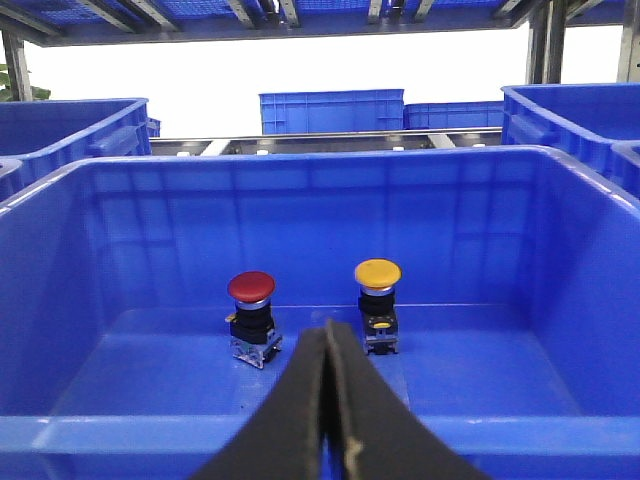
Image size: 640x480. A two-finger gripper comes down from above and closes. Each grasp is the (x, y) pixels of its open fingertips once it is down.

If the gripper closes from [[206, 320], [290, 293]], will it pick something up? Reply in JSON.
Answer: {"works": true}

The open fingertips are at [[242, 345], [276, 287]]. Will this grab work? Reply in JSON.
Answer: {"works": true}

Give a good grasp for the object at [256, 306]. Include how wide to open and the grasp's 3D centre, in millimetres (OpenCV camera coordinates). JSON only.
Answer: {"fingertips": [[220, 331], [283, 296]], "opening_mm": 64, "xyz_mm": [-58, 69, 405]}

